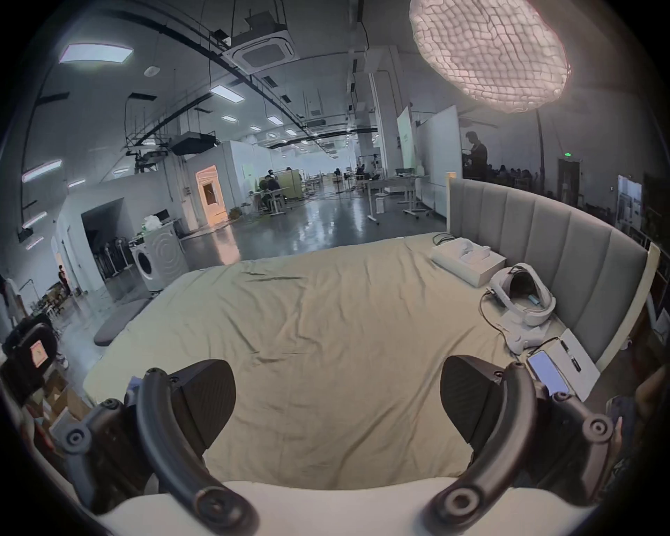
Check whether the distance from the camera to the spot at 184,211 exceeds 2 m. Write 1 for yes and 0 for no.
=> 1
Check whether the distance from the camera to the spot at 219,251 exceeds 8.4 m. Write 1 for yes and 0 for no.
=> 0
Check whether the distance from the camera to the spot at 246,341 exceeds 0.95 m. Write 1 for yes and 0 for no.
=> 0
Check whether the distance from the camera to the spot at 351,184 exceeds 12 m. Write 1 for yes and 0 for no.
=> 0
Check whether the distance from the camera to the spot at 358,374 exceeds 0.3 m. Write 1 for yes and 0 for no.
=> 1
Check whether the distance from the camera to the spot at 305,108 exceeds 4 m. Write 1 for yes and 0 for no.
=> 1
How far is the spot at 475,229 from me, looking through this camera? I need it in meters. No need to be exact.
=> 0.8 m
